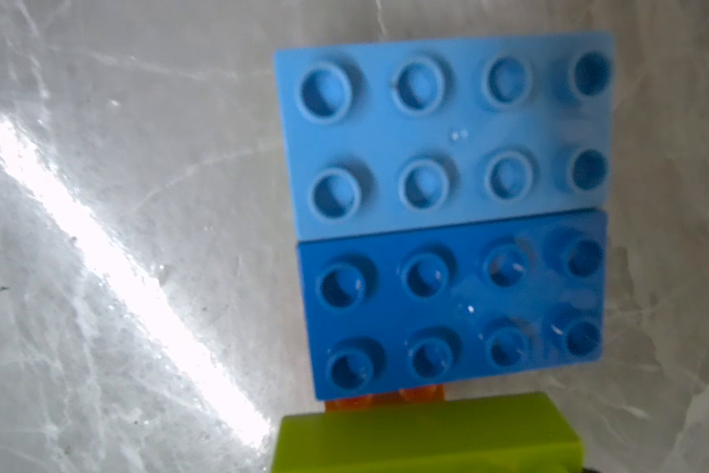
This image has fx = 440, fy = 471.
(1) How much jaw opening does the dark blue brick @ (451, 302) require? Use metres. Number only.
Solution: 0.030
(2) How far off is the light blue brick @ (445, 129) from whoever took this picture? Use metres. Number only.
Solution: 0.080
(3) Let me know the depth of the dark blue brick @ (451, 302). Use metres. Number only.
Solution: 0.087
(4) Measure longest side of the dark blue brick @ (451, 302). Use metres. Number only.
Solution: 0.060
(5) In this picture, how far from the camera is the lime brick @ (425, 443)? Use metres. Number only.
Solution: 0.086
